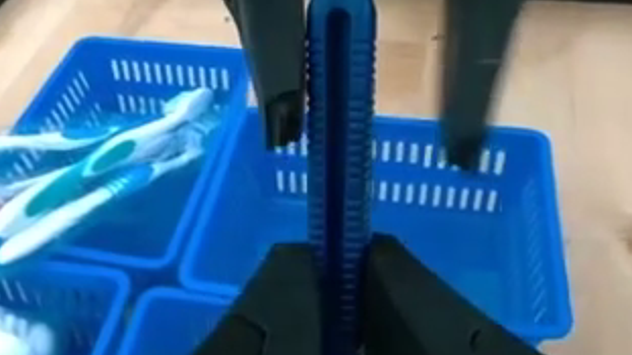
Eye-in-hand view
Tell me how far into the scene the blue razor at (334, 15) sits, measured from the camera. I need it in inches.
About 3.5 in from the camera.
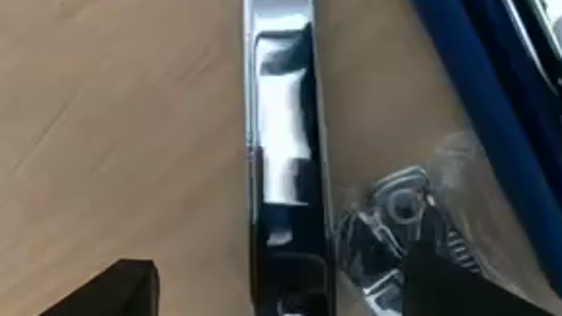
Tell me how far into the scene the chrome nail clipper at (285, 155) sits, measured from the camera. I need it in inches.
About 4.1 in from the camera.
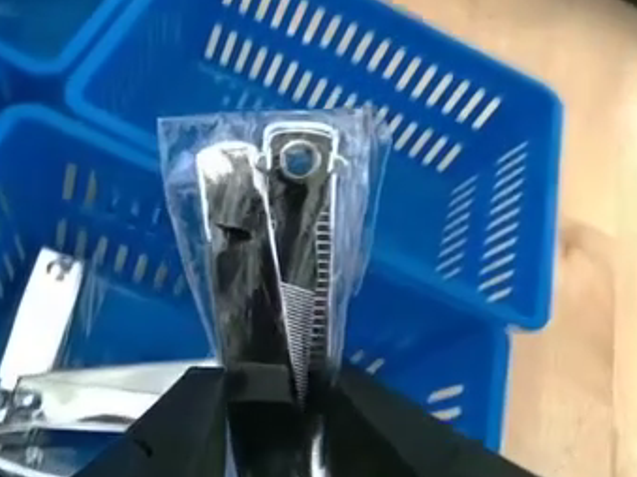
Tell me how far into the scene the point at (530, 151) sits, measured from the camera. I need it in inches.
About 9.3 in from the camera.
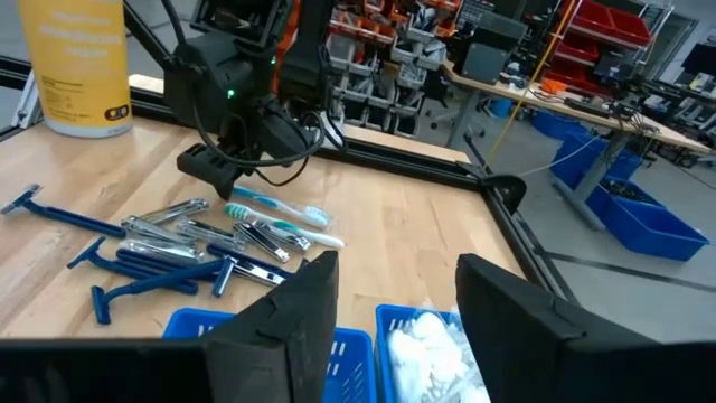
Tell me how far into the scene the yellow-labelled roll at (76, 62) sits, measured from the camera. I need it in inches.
About 17.9 in from the camera.
